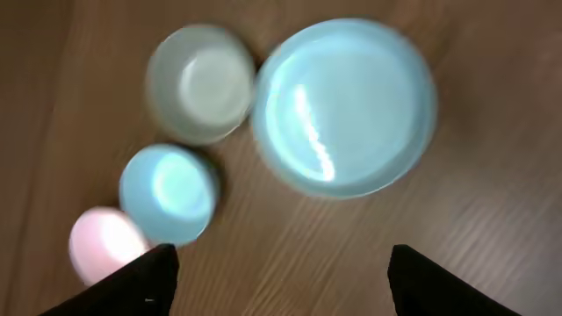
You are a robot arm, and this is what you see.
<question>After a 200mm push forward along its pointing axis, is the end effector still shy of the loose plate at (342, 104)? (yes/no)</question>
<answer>Yes</answer>
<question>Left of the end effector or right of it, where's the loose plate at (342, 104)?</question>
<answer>It's right for the loose plate at (342, 104).</answer>
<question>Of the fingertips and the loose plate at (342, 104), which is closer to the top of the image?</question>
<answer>The loose plate at (342, 104) is closer to the top edge than the fingertips.</answer>
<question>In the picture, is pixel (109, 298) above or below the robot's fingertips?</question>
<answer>Pixel (109, 298) appears below the robot's fingertips in the picture.</answer>
